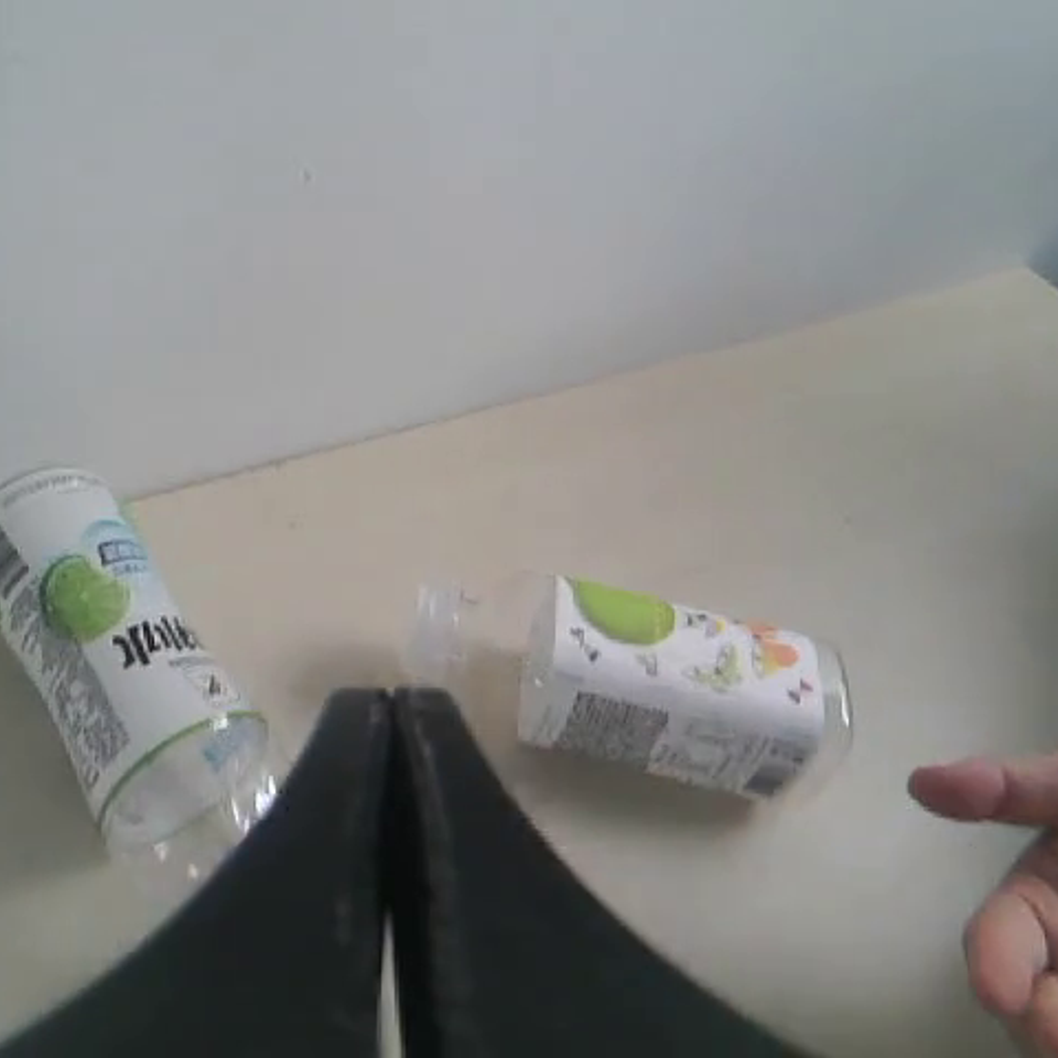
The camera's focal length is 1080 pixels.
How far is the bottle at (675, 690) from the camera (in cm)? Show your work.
Real size ≈ 18.3 cm
Endpoints: (415, 627), (852, 734)
Size in the image = √((852 − 415)² + (734 − 627)²) = 450 px
Depth = focal length × real size ÷ size in the image = 1080 × 18.3 ÷ 450 = 43.9 cm
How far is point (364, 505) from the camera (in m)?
0.55
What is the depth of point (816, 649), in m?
0.46
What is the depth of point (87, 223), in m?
0.41
